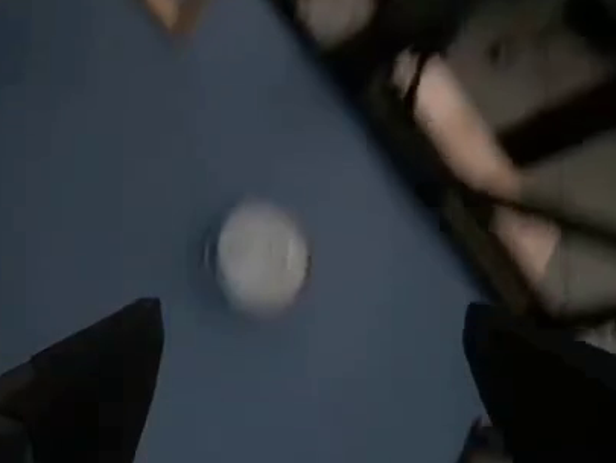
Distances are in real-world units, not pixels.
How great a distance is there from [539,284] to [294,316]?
1.187 feet

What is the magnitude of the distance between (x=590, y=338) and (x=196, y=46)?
1.622 ft

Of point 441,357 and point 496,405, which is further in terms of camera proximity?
point 441,357

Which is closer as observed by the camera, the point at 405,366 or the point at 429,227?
the point at 405,366

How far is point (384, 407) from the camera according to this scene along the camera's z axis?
1.497 ft

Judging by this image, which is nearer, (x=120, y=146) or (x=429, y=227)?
(x=120, y=146)

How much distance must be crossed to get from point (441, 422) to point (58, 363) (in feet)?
1.58

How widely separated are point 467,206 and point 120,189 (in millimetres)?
397

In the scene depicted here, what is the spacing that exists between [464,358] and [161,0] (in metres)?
0.46

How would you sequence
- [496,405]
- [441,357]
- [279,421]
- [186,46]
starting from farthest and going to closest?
[441,357]
[186,46]
[279,421]
[496,405]

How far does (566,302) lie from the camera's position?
1.889 feet

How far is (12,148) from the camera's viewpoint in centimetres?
33.5

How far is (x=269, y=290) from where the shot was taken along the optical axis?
0.38 metres

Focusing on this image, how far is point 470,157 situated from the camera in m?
0.63

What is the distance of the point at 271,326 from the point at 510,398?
1.087 ft

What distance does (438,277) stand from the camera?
0.55 metres

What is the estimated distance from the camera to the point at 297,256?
40.6cm

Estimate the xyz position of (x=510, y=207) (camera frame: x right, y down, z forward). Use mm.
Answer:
(213, -25, 539)

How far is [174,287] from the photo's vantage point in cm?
37.4

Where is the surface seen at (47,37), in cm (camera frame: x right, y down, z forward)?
(-20.4, -15.2, 37.4)

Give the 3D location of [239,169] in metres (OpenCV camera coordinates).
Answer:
(-0.062, -0.055, 0.441)

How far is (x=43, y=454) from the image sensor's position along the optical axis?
2.34 inches

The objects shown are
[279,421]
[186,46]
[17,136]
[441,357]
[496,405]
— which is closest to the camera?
[496,405]
